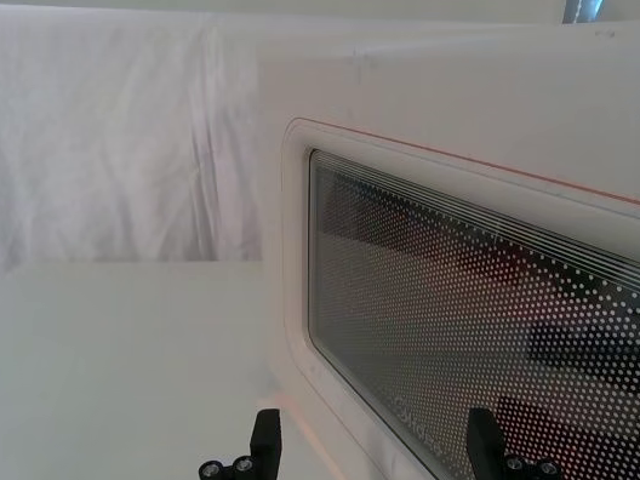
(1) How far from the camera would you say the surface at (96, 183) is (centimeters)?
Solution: 66.3 cm
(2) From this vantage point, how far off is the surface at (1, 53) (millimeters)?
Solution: 607 mm
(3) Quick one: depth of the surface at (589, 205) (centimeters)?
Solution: 12.6 cm
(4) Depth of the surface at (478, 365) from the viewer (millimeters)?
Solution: 189 mm
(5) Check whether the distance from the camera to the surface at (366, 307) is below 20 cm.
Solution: No
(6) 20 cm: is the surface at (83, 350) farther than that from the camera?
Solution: Yes
